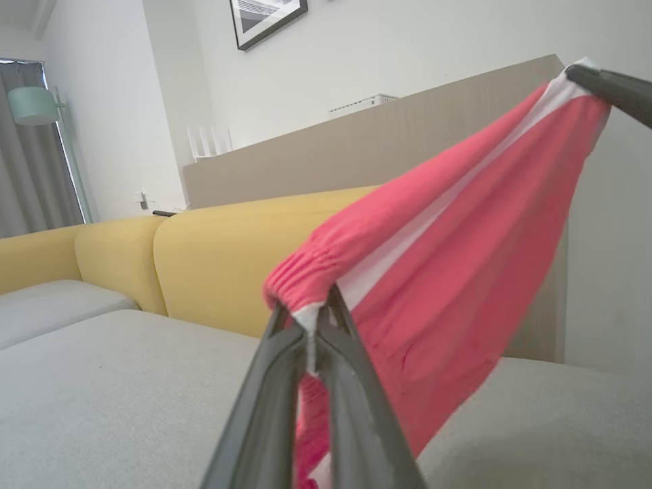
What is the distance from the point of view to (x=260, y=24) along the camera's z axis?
1.403 m

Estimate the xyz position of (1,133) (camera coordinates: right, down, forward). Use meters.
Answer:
(-2.606, -0.902, 2.473)

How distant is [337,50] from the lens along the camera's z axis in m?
1.248

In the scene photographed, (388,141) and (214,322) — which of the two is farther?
(214,322)

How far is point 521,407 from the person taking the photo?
45.6cm

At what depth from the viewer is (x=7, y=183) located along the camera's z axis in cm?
249.7

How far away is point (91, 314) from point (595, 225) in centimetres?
173.7

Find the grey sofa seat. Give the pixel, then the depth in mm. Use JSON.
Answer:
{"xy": [97, 380], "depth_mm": 672}

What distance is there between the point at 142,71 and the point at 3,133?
1886 mm

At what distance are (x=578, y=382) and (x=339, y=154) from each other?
0.800 meters

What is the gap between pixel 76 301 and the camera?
4.749ft

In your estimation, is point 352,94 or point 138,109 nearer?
point 352,94

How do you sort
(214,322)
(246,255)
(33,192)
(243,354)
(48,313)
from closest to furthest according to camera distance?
1. (243,354)
2. (246,255)
3. (214,322)
4. (48,313)
5. (33,192)

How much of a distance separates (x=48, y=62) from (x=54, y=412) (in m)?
3.201

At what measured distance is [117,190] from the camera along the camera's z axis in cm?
219.8

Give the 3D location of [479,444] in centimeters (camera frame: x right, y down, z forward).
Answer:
(18.9, 24.6, 40.1)

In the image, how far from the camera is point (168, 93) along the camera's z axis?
1.592 meters

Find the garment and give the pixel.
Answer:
[458,252]

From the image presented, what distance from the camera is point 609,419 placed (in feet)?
1.339
